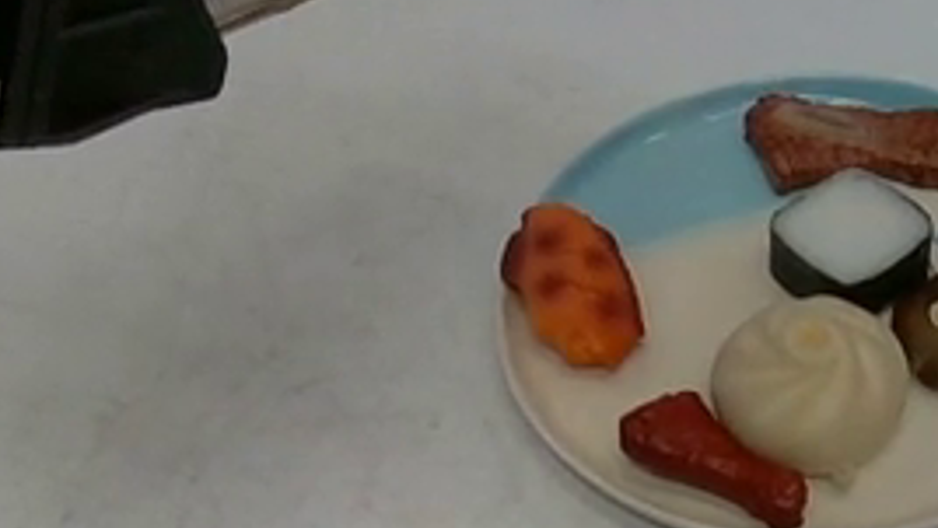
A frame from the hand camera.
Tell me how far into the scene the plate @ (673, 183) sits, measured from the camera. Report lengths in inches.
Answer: 20 inches
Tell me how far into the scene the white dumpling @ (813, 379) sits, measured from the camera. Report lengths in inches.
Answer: 16 inches
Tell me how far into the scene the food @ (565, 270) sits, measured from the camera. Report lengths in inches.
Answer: 19 inches
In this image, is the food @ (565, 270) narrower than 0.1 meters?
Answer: Yes
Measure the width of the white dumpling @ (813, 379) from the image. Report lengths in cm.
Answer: 6 centimeters
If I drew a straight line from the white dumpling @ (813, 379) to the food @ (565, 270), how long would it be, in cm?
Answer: 10 centimeters
